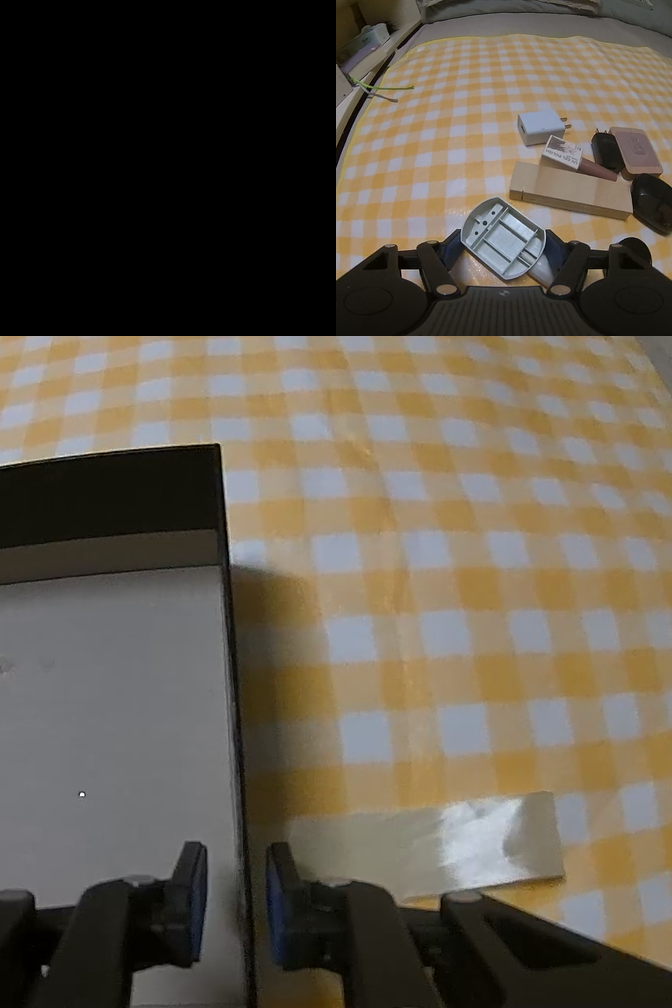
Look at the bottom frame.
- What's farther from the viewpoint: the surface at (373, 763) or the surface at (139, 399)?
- the surface at (139, 399)
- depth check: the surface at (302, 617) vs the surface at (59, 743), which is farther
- the surface at (302, 617)
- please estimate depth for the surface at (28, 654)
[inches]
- 8.4 inches
